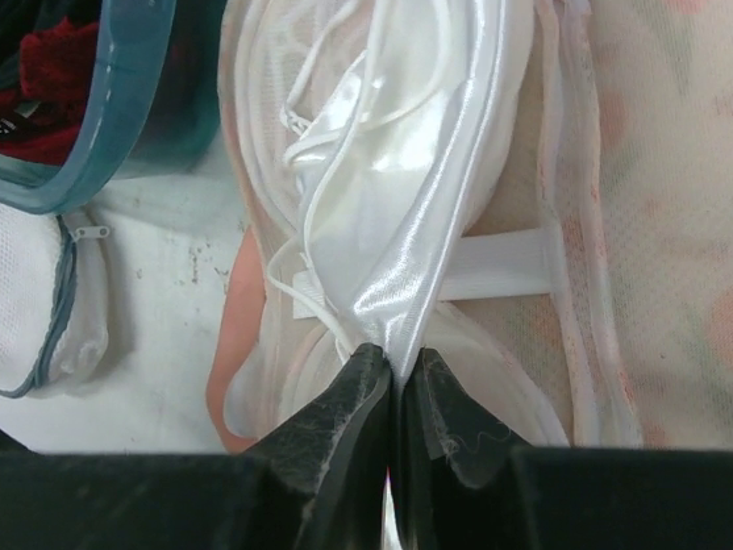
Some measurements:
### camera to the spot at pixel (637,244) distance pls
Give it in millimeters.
192 millimeters

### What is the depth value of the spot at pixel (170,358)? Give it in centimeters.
37.4 centimeters

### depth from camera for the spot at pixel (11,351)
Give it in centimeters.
43.2 centimeters

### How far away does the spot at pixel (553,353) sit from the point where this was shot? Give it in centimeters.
20.0 centimeters

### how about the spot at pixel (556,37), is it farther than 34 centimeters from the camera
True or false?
False

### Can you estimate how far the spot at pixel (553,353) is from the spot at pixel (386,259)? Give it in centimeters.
8.7 centimeters

